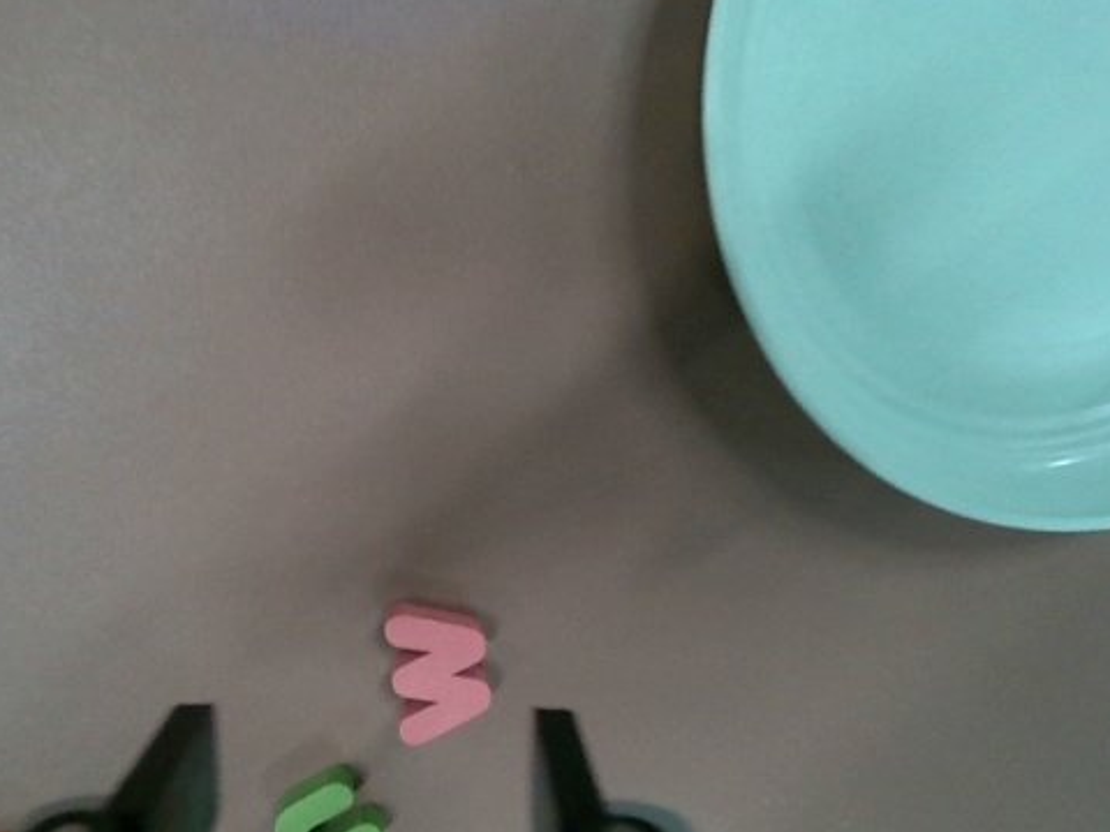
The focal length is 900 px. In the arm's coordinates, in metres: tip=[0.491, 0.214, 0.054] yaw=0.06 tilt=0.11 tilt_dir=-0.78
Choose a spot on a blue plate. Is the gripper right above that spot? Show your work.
Blue plate: at (937, 61)
Going straight down, the gripper lands at: (374, 620)
Error right in the image ≈ 0.131 m
Error up in the image ≈ 0.131 m
Image right, in the arm's axes = (cos(yaw), sin(yaw)) = (cos(0.06), sin(0.06)) = (0.998, 0.060)
Image up, in the arm's axes = (-sin(yaw), cos(yaw)) = (-0.060, 0.998)
Move = error right × image right + error up × image up = 0.131 × (0.998, 0.060) + 0.131 × (-0.060, 0.998) = (0.123, 0.139) m
Goal = tip + move = (0.491, 0.214) + (0.123, 0.139) = (0.614, 0.353) m
Distance to move = √(0.123² + 0.139²) = 0.186 m
Lined up (within 0.02 m)? 0.186 ≥ 0.02, so no
